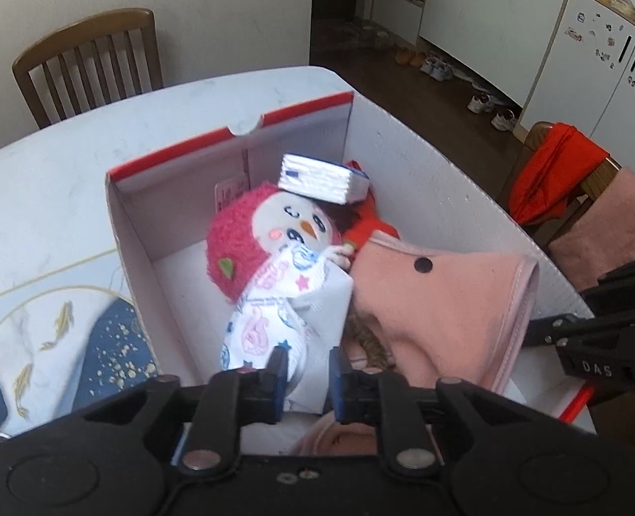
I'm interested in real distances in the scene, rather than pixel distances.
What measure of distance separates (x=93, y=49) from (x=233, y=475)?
46.15 inches

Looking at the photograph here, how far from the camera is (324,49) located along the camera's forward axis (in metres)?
2.238

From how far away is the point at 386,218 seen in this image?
31.9 cm

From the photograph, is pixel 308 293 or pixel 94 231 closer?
pixel 308 293

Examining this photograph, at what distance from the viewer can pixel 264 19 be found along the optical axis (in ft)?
3.344

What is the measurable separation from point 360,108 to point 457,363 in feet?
0.702

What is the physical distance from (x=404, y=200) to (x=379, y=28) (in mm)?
2743

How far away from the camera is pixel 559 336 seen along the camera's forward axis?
0.566 ft

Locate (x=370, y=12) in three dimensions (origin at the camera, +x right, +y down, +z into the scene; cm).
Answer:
(43.7, -198.7, 243.7)

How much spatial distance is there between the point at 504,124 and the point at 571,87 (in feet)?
1.654

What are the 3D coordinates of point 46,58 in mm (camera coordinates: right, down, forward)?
(-756, -573, 691)

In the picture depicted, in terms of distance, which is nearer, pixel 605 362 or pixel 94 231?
pixel 605 362

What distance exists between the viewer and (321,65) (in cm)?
207.5

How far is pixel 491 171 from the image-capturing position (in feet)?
5.163

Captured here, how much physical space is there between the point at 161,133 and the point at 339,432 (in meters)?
0.395

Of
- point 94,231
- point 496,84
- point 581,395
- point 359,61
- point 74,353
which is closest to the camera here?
point 581,395

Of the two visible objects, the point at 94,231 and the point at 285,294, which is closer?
the point at 285,294

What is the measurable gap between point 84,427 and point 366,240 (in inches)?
8.28

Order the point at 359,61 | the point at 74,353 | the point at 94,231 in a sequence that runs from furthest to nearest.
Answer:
1. the point at 359,61
2. the point at 94,231
3. the point at 74,353

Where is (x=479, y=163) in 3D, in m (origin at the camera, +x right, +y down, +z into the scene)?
(0.779, -0.460, 1.598)

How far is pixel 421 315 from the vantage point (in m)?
0.188

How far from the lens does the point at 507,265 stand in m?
0.184

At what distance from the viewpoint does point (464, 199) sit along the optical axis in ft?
0.763
